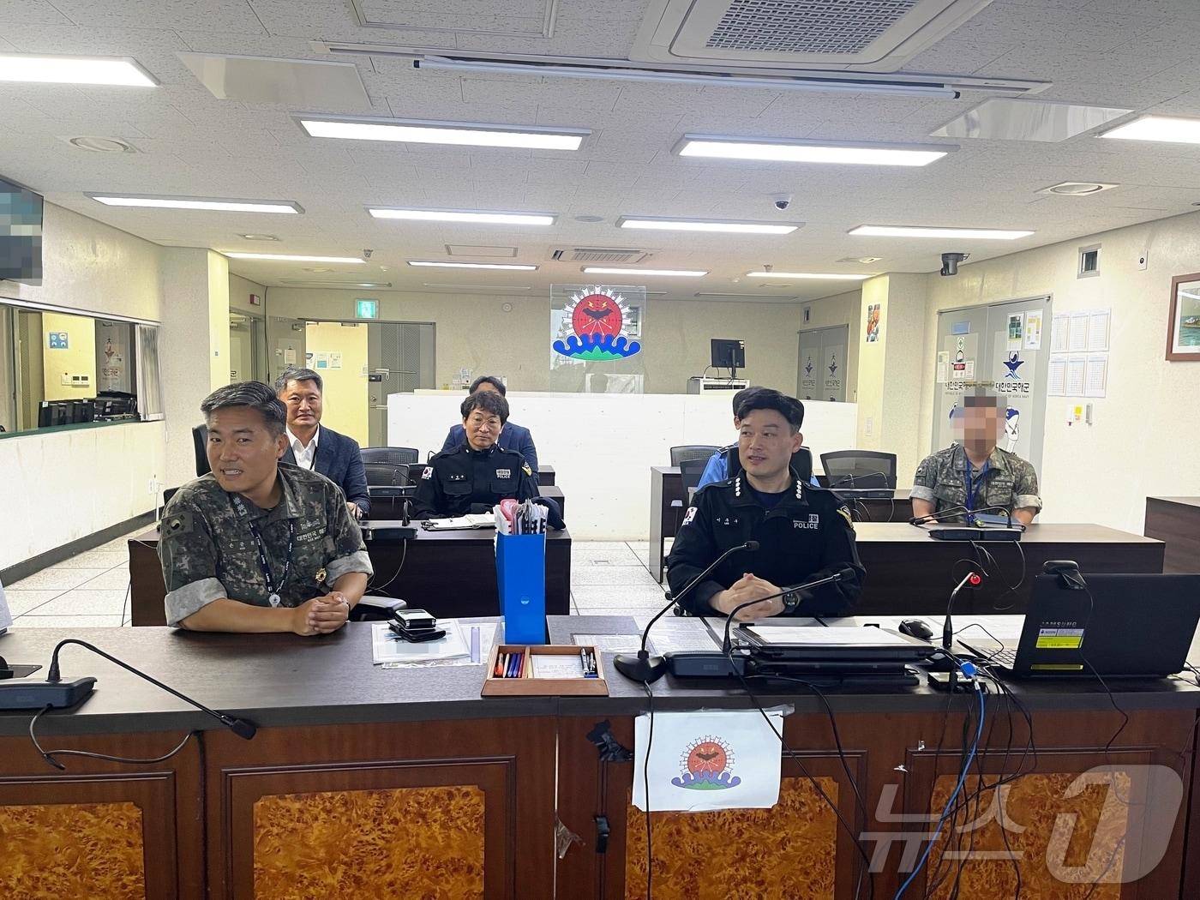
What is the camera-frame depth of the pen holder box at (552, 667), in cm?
169.1
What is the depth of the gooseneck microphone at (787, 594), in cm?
206.8
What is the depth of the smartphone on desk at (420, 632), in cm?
203.7
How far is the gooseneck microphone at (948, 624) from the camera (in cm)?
198.3
